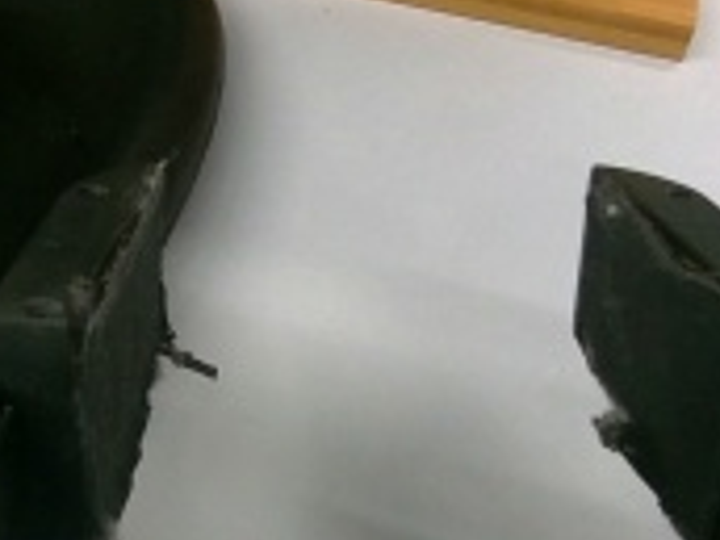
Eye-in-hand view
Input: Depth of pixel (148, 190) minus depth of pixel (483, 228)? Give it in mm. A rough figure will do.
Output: -76mm
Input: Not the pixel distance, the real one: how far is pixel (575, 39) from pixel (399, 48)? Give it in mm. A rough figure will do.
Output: 39mm
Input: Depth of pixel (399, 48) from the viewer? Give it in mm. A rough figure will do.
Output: 199mm
